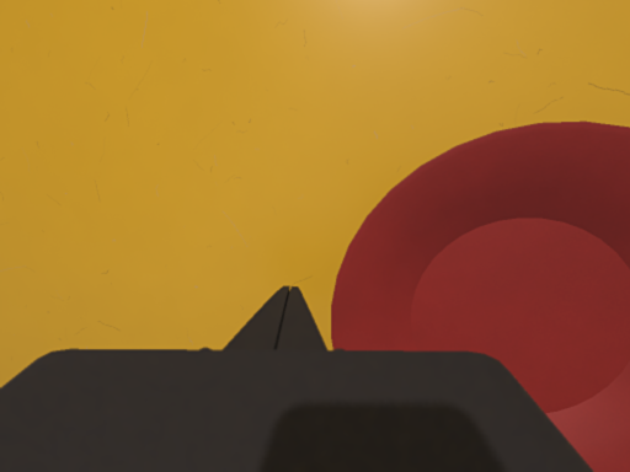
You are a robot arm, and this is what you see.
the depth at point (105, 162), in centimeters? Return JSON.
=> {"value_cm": 16.5}
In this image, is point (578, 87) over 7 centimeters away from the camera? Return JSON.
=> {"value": true}
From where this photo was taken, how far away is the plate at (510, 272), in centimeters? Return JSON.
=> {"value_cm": 13.3}
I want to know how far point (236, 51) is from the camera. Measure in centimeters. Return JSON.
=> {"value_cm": 14.3}
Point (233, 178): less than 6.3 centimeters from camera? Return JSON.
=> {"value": false}
